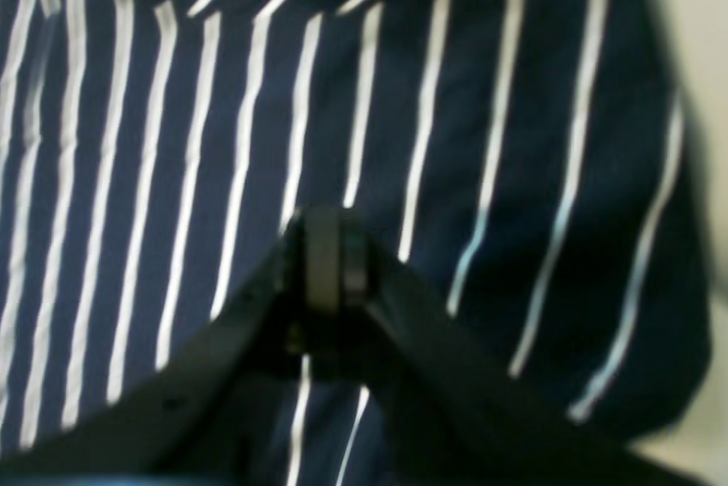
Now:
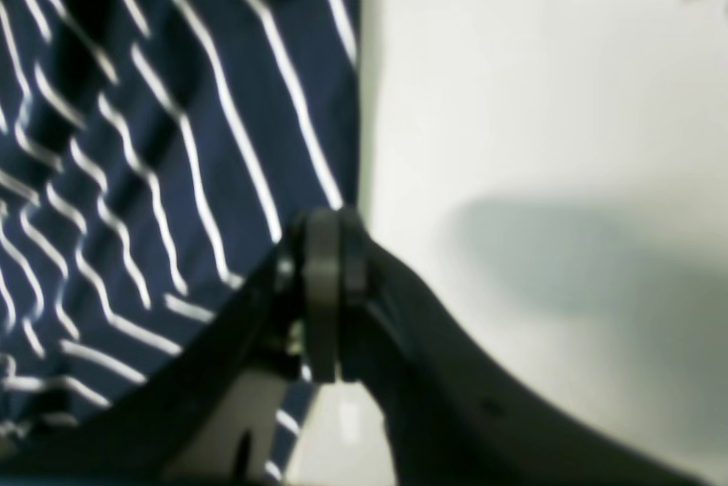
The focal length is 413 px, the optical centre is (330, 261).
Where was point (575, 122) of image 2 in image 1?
out of view
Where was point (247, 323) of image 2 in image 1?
on the gripper
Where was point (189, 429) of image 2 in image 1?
on the gripper
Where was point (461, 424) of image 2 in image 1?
on the gripper
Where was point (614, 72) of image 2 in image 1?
out of view
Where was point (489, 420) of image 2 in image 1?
on the gripper
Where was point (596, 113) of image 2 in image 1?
out of view
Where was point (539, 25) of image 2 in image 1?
out of view
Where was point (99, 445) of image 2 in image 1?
on the gripper
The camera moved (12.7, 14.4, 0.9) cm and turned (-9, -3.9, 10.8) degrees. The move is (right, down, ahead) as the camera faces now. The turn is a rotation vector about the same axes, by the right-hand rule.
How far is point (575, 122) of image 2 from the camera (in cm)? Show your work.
In image 1: out of view, so can't triangulate
Depth: about 13.7 cm
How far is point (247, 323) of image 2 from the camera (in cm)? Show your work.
In image 1: it moves with the camera, so can't triangulate
Depth: about 7.7 cm
